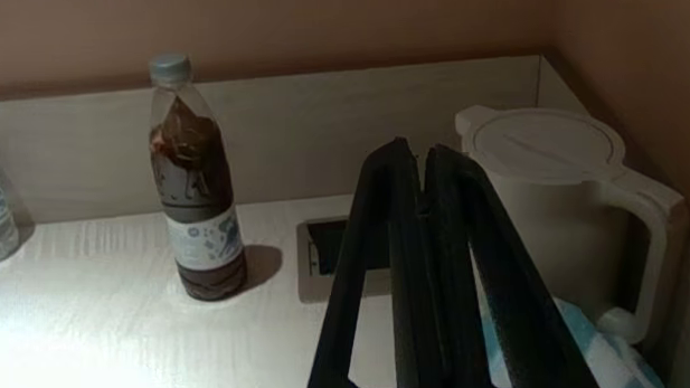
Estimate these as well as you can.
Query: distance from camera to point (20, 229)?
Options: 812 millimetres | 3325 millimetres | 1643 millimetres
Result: 812 millimetres
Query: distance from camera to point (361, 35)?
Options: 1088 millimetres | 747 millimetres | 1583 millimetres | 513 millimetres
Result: 747 millimetres
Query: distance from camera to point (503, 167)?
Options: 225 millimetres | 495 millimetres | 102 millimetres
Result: 495 millimetres
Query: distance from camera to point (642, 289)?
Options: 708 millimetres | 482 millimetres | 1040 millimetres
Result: 482 millimetres
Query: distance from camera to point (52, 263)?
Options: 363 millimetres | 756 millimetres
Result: 756 millimetres
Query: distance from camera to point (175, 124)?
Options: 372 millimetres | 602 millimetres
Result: 602 millimetres
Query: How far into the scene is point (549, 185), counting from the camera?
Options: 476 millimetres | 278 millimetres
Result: 476 millimetres
